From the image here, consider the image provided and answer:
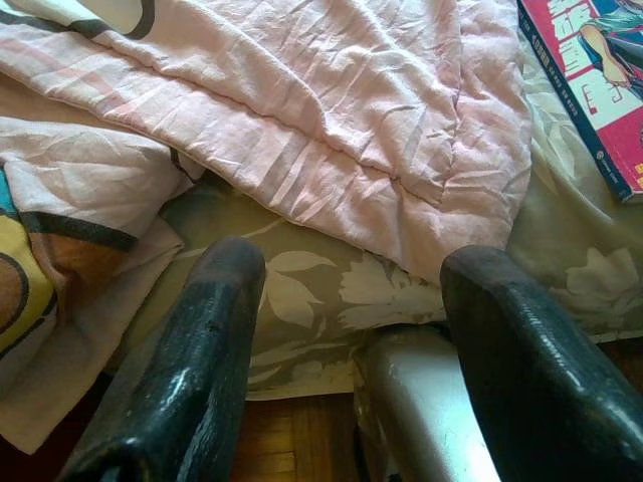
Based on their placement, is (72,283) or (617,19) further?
(617,19)

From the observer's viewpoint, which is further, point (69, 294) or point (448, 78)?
point (448, 78)

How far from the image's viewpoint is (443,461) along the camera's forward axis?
0.591 feet

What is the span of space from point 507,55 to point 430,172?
0.105m

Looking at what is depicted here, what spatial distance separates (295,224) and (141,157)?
3.78 inches

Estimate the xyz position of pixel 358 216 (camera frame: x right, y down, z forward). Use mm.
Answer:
(22, -14, 247)

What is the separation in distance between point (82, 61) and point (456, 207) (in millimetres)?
233

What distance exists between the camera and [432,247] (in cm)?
24.0

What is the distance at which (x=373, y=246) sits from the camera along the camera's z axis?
0.819 feet

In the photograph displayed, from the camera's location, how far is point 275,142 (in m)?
0.247

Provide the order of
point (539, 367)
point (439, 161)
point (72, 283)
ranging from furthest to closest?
point (439, 161), point (72, 283), point (539, 367)

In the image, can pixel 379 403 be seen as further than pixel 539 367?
Yes

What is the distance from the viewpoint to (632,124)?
26.2 centimetres

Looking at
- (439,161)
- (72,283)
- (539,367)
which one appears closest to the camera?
(539,367)

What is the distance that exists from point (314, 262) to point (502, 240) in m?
0.115

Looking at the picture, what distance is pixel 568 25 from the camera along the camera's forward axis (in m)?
0.302

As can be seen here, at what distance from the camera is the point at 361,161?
0.817 ft

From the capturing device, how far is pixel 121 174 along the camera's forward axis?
21.3 centimetres

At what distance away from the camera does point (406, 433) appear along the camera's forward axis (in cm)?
20.6

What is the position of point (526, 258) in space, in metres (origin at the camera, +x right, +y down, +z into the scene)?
(0.134, 0.013, 0.263)

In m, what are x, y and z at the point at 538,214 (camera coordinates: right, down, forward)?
(0.139, -0.016, 0.258)

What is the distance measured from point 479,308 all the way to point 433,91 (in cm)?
21.7

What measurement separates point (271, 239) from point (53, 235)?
0.117 m
